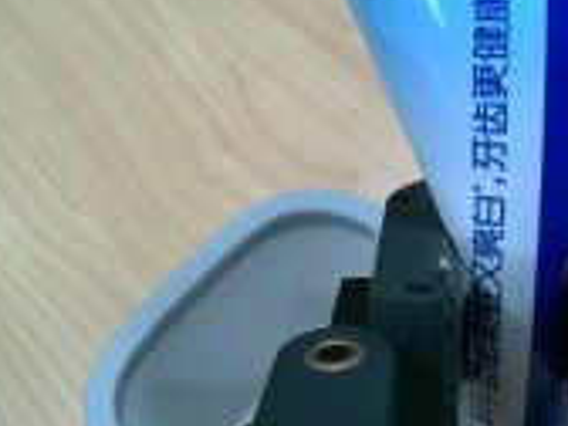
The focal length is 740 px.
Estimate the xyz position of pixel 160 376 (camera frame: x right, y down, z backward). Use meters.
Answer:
(-0.024, 0.034, -0.161)

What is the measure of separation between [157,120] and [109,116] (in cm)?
2.3

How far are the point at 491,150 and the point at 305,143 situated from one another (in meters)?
0.26

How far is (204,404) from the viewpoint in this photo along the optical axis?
0.528ft

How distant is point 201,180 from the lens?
1.081 ft

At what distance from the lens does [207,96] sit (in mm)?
358

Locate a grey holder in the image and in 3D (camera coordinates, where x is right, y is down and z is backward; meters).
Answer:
(180,319), at (-0.021, 0.023, -0.166)

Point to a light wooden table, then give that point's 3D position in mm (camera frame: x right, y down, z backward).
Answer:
[42, 116], at (-107, -44, -371)

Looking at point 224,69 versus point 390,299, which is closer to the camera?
point 390,299

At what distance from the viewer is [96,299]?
1.008 ft

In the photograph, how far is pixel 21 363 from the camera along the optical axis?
299 millimetres

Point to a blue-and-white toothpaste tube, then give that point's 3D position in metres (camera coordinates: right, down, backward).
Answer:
(549, 15), at (0.025, -0.019, -0.068)

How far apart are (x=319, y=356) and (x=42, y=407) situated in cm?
23.6

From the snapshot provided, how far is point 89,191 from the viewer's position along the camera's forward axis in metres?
0.34

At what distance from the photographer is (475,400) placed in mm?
91

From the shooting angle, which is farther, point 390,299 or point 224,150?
point 224,150

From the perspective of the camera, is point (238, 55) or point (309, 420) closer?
point (309, 420)

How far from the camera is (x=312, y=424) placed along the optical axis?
0.06 meters

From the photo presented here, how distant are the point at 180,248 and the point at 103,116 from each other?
0.09 m

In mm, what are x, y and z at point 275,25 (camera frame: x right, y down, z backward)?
(-2, -94, -380)
